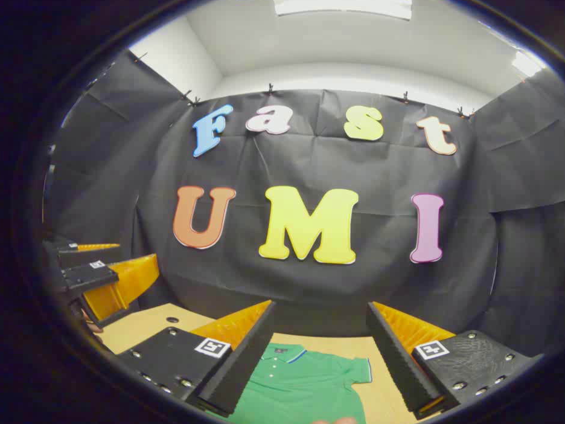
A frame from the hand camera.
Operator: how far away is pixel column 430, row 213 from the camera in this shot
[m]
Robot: 0.622 m.
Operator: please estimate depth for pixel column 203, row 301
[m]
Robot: 0.688 m.
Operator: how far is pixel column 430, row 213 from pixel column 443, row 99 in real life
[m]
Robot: 1.316 m.
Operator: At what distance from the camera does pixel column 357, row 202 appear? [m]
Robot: 0.707 m.
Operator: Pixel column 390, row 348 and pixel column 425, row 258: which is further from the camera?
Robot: Pixel column 425, row 258.
